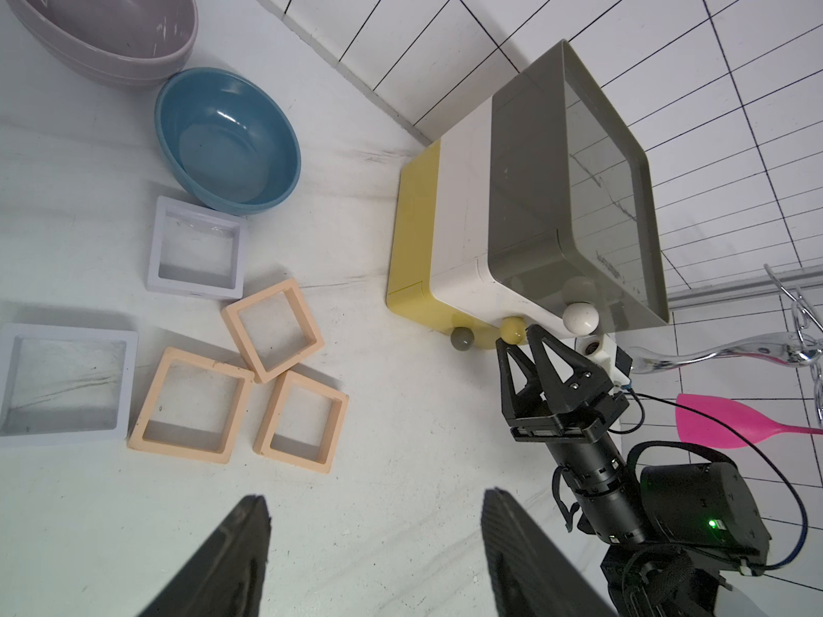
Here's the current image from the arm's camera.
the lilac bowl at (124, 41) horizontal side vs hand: left
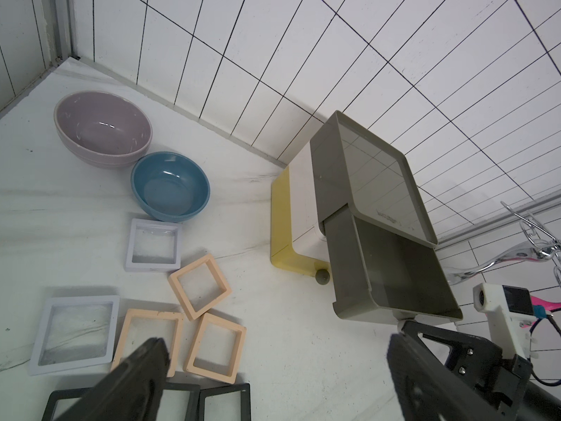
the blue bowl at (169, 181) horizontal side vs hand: left
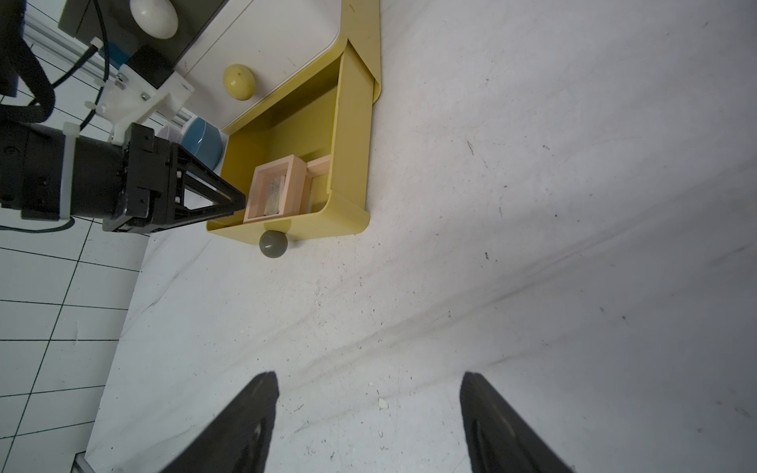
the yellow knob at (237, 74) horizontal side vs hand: left
